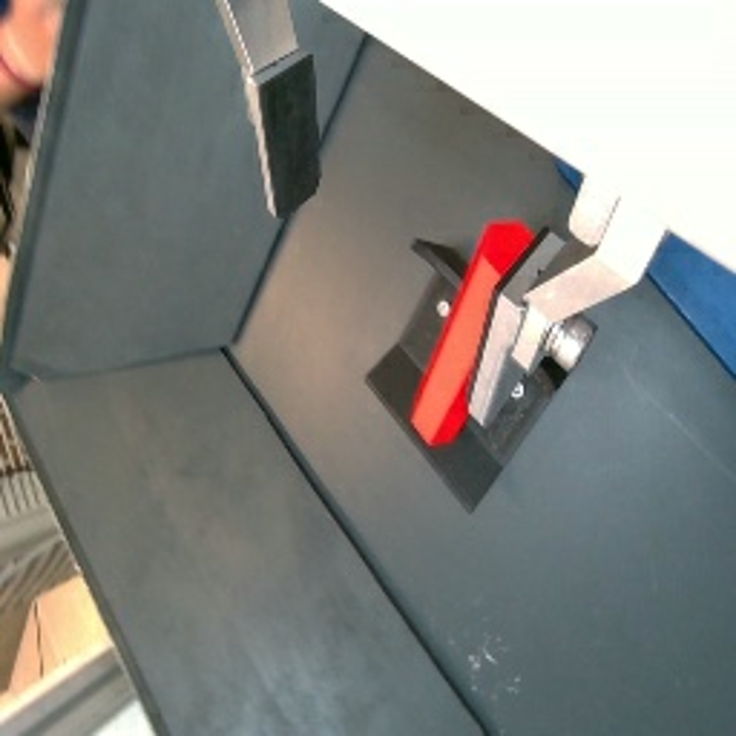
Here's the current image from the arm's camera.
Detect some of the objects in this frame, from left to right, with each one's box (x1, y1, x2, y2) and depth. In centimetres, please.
black plastic holder: [368, 242, 566, 512], 35.9 cm
red plastic block: [411, 221, 535, 446], 32.4 cm

